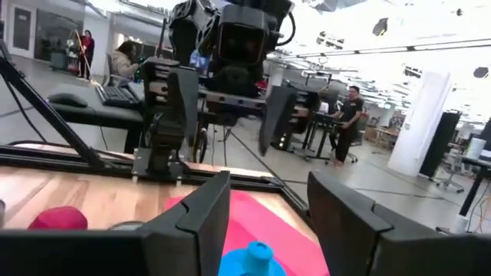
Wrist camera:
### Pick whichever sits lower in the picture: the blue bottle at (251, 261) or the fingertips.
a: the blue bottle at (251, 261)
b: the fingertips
a

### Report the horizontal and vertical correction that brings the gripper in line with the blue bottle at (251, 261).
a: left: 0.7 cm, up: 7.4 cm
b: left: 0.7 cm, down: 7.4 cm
b

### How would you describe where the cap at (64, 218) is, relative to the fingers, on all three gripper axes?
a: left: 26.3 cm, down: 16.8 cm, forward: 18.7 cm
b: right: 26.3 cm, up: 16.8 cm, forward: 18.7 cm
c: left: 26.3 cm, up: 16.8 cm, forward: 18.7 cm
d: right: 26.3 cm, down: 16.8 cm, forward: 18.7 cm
a

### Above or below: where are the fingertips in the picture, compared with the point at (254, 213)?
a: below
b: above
b

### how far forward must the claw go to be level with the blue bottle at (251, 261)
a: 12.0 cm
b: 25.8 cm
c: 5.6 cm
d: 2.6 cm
d

